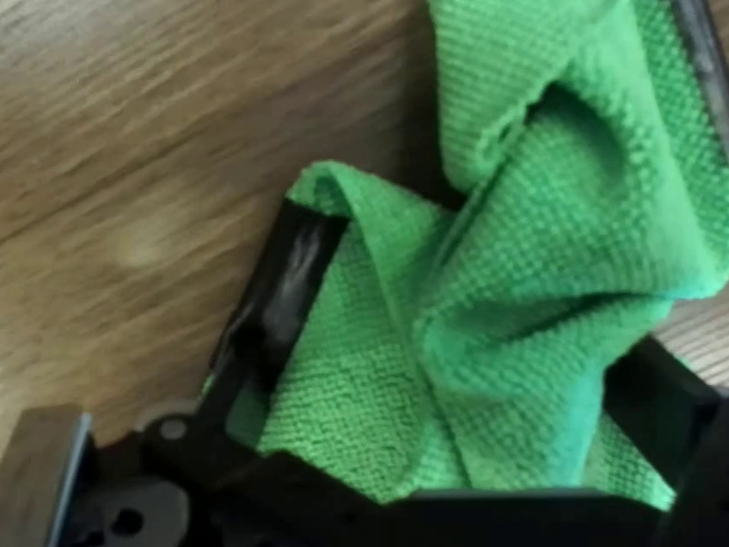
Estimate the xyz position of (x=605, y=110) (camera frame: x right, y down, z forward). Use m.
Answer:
(0.044, -0.030, 0.119)

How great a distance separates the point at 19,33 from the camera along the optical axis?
0.119m

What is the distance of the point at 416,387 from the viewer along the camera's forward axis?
14.1 cm

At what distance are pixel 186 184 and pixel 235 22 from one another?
0.034 metres

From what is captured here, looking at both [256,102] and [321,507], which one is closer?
[321,507]

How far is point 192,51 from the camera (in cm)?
12.5

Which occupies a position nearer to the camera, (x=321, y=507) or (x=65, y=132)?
(x=321, y=507)

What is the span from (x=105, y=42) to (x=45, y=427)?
0.074m

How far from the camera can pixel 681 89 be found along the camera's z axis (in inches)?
5.07

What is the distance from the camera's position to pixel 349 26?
127 millimetres

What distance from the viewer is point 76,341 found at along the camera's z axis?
14.1 centimetres

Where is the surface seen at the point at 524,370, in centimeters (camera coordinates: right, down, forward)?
(3.2, 1.9, 12.7)

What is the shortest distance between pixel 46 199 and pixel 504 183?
0.310ft

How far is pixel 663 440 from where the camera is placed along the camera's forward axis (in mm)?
137

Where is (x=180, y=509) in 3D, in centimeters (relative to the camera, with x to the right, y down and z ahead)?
(-3.3, 4.2, 11.0)

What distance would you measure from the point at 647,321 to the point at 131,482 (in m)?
0.103

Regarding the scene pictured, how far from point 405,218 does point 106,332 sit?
2.87 inches

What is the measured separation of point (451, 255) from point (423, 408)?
35 mm

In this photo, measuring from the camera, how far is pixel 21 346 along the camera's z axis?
140 mm

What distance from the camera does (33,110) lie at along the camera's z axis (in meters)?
0.125

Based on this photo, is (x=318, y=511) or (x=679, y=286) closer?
(x=318, y=511)
